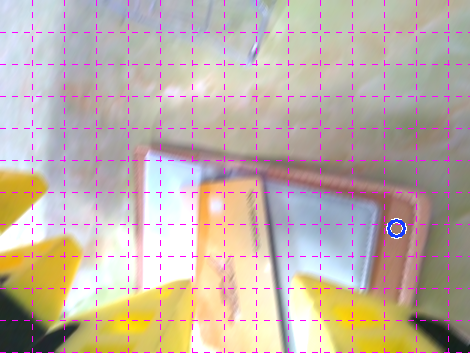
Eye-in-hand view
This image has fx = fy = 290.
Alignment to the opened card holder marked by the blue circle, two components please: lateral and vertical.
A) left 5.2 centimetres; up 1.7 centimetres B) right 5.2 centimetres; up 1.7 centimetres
B)
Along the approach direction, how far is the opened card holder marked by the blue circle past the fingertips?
1.0 centimetres
